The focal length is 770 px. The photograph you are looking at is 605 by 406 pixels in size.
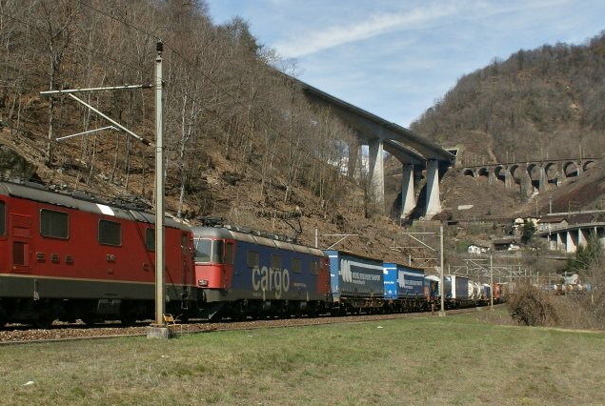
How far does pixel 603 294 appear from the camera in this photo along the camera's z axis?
6442cm

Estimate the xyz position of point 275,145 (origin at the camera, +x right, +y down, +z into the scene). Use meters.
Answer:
(-2.79, -5.93, 79.55)

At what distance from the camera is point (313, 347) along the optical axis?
1913cm

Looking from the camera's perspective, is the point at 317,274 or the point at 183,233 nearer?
the point at 183,233

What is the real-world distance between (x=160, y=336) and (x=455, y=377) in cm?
713

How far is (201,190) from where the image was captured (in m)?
62.9

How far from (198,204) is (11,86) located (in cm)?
1740

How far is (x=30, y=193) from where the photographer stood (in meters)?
20.1

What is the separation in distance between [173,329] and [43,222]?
4555 mm

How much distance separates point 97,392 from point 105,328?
12.8 metres

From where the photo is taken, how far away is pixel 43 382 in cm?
1086

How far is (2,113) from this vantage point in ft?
167

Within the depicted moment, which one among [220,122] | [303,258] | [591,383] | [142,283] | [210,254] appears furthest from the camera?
[220,122]

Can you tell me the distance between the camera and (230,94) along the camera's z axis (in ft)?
202

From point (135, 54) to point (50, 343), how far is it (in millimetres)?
39666

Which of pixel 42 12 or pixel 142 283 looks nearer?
pixel 142 283

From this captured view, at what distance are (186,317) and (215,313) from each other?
1342 millimetres

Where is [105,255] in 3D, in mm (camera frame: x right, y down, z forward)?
(-6016, 1613, 23160)

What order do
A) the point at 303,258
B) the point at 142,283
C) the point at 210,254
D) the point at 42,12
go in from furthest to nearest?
the point at 42,12
the point at 303,258
the point at 210,254
the point at 142,283

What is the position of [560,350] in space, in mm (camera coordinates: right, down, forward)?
(8812, 5051, 27232)

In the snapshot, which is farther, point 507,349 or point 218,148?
point 218,148

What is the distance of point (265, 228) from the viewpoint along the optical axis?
64.9 m

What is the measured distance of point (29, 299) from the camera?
67.0 feet
